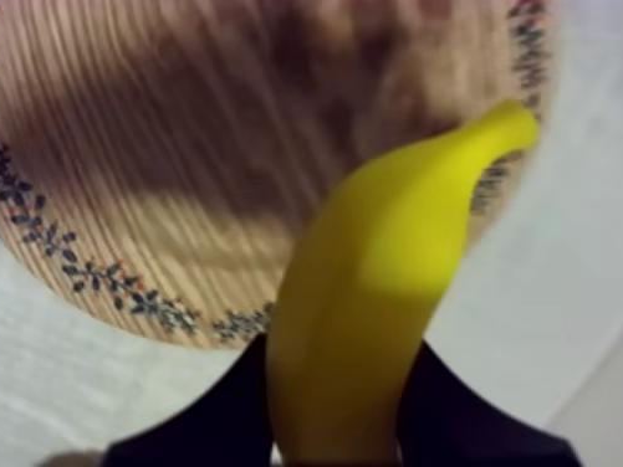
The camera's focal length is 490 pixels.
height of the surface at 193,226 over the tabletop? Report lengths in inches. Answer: 0 inches
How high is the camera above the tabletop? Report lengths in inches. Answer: 8 inches
